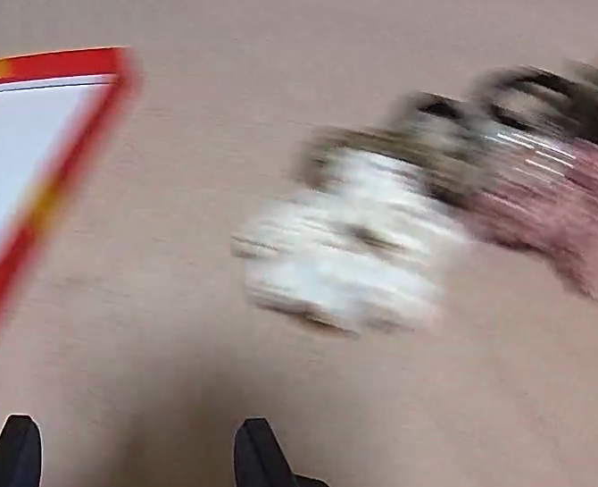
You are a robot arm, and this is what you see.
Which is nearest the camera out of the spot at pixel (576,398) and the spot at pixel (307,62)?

The spot at pixel (576,398).

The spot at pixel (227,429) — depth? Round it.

~19 centimeters.

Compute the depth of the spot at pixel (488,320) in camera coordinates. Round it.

~22 centimeters.

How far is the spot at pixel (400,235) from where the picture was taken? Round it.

~24 centimeters.

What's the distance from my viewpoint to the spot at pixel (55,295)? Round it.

~23 centimeters.

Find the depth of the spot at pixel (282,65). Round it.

~34 centimeters.

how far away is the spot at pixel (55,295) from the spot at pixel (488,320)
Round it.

~19 centimeters.

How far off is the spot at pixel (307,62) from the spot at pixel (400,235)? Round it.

~15 centimeters.

